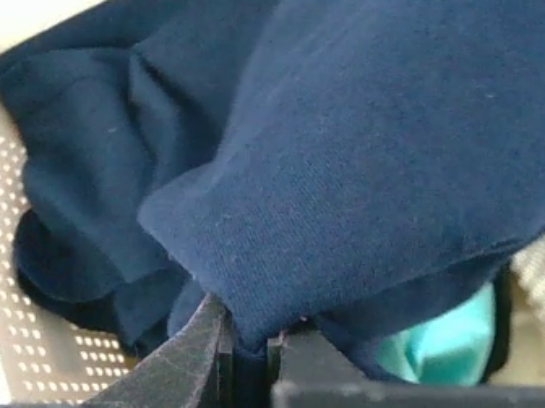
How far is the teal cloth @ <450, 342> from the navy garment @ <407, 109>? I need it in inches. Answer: 8.1 inches.
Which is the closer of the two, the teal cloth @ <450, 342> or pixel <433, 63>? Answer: Pixel <433, 63>.
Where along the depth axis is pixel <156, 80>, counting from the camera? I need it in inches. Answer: 14.0 inches.
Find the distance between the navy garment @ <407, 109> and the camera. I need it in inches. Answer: 5.5 inches.
